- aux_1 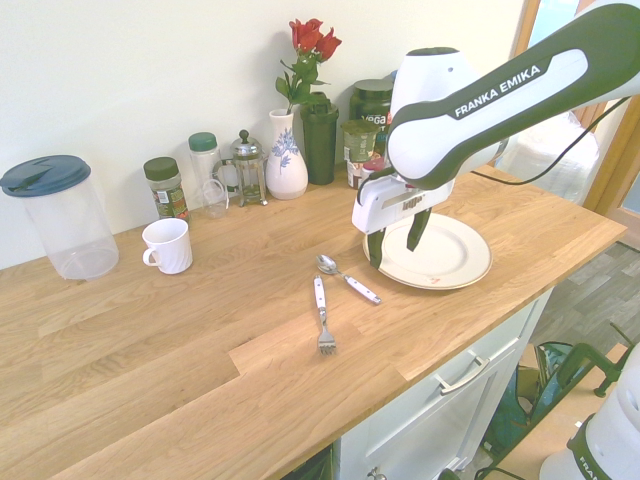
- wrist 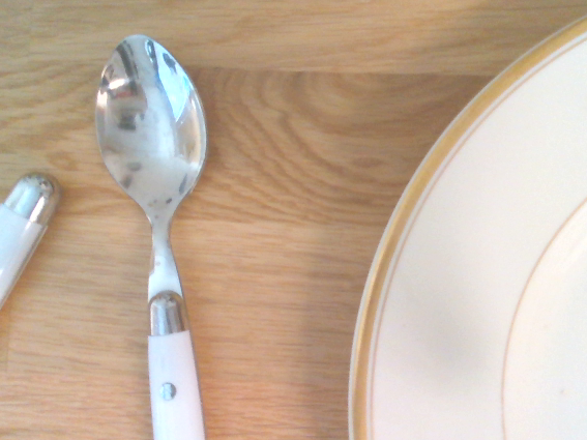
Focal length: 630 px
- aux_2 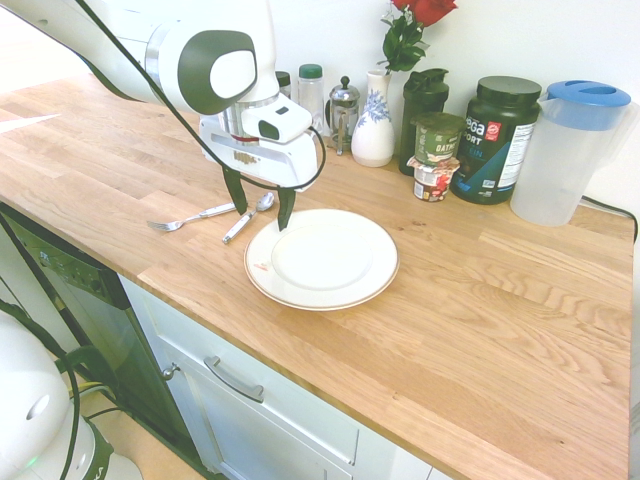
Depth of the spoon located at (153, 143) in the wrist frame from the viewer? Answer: 0.189 metres
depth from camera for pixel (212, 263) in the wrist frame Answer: 0.203 metres
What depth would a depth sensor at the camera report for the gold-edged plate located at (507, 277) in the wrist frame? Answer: 0.181 metres
